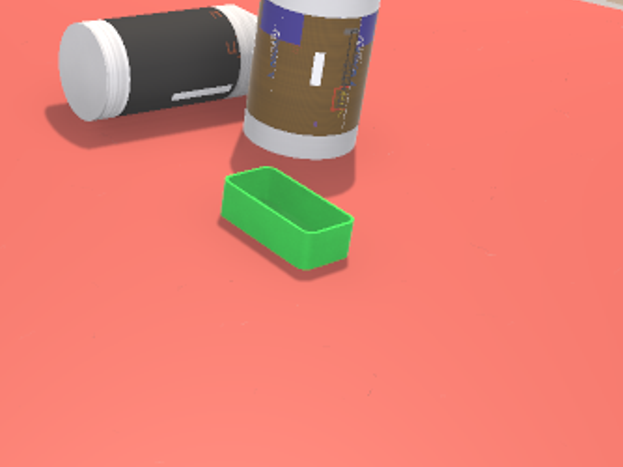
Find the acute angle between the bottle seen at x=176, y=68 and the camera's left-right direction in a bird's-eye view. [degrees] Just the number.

38

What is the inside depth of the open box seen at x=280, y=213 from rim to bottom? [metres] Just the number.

0.019

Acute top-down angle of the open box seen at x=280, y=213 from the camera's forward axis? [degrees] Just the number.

47

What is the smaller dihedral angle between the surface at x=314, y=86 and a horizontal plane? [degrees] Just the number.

90

